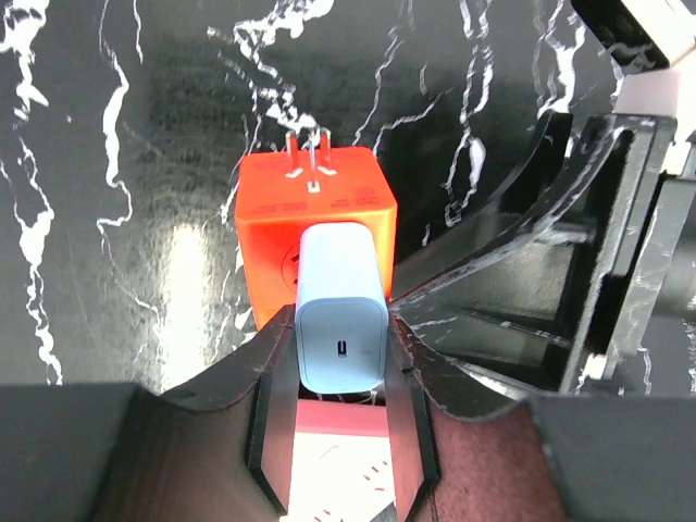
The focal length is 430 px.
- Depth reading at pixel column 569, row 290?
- It's 15cm away.
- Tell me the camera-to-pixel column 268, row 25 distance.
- 22cm.
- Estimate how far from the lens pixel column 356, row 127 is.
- 24cm from the camera.
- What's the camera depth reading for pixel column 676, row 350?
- Pixel column 676, row 350 sits about 31cm away.
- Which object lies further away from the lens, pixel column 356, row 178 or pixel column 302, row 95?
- I'd go with pixel column 302, row 95.
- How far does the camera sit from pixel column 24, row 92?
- About 20cm from the camera.
